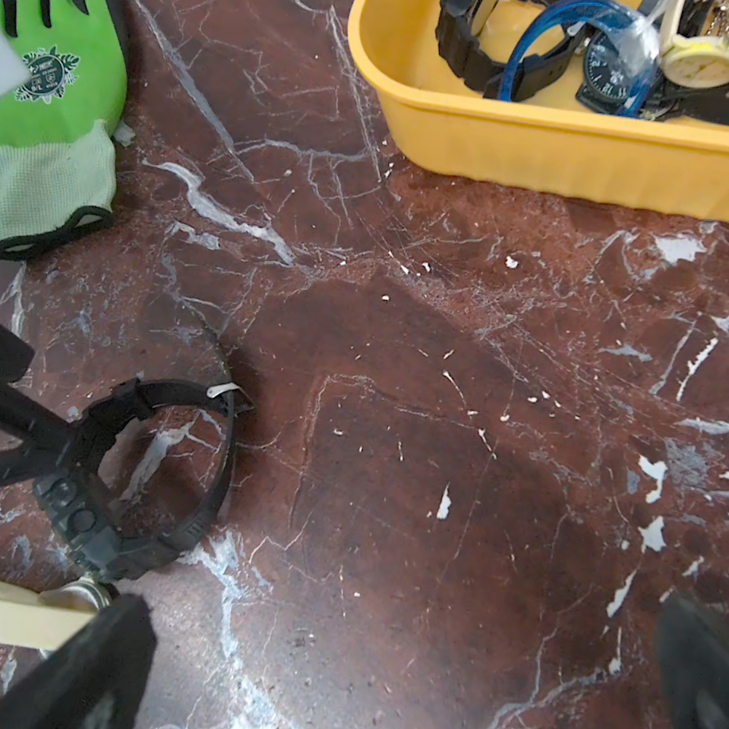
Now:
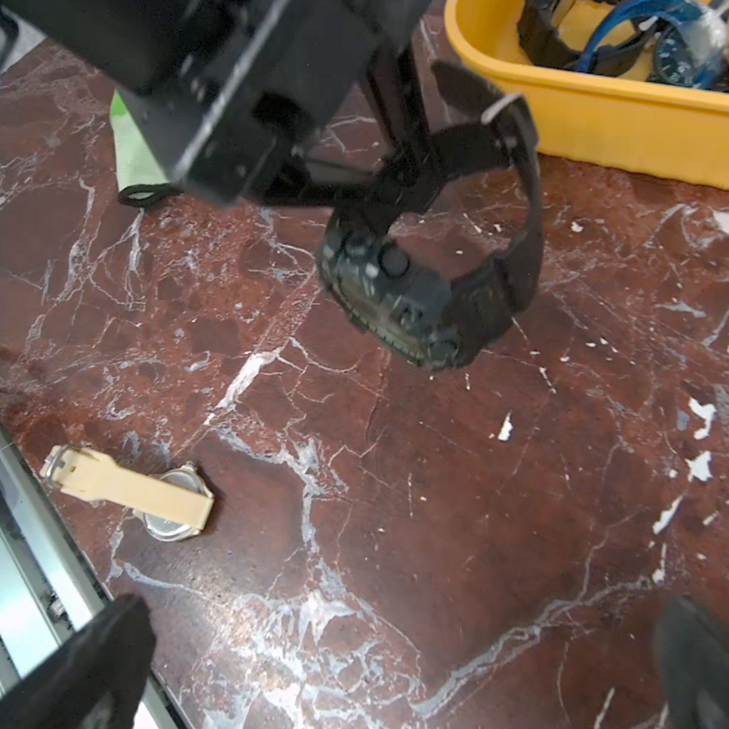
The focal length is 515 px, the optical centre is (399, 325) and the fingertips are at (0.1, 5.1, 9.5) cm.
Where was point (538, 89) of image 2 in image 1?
[458, 117]
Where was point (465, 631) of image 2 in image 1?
out of view
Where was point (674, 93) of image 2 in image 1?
[607, 123]
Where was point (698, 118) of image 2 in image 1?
[634, 147]
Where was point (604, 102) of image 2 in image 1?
[531, 131]
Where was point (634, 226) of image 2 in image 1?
[572, 258]
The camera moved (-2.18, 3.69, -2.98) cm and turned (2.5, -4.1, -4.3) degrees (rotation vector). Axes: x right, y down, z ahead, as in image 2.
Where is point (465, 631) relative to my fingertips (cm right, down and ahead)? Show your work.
In image 1: out of view, so can't triangulate
Estimated depth: about 21.4 cm
Right of the camera: about 2.7 cm
Down from the camera: about 11.9 cm
From the fingertips = (right, down, depth) - fingertips = (2.7, 11.9, 21.4) - (0.1, 5.1, 9.5) = (2.6, 6.8, 11.9) cm
Between the fingers? no
